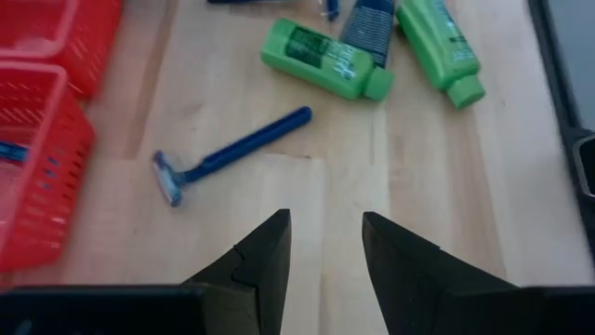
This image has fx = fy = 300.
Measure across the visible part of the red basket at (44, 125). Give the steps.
Actual size ~ 11.2 cm
Opposite edges: (46, 65), (46, 261)
Apparent size = 261 - 65 = 196 px
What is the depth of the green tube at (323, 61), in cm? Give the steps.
Actual size ~ 9.6 cm
Opposite edges: (268, 38), (390, 89)
Apparent size = sqrt((390 - 268)**2 + (89 - 38)**2) = 132 px
Depth = focal length * actual size / apparent size = 300 * 9.6 / 132 = 21.8 cm
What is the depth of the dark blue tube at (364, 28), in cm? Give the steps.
Actual size ~ 3.7 cm
Opposite edges: (345, 25), (390, 34)
Apparent size = sqrt((390 - 345)**2 + (34 - 25)**2) = 46 px
Depth = focal length * actual size / apparent size = 300 * 3.7 / 46 = 24.1 cm
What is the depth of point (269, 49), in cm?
22.0
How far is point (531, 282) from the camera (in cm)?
20.0
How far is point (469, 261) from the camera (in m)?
0.201
